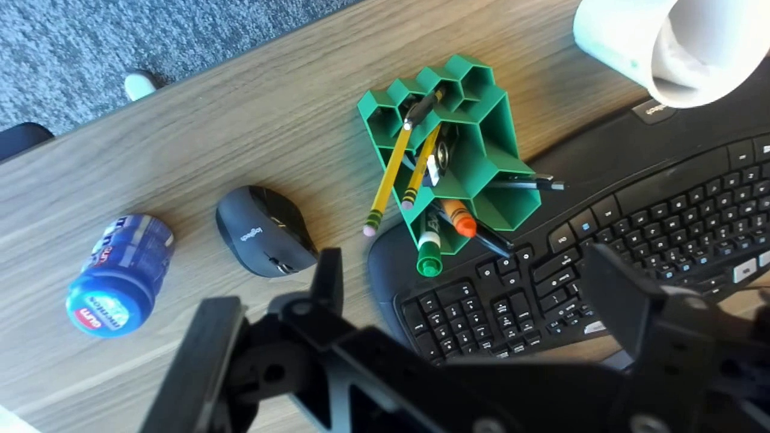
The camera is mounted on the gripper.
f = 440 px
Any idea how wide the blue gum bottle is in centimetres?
Roughly 5.6 centimeters
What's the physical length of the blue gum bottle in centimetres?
Roughly 10.5 centimeters
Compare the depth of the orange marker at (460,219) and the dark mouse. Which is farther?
The dark mouse
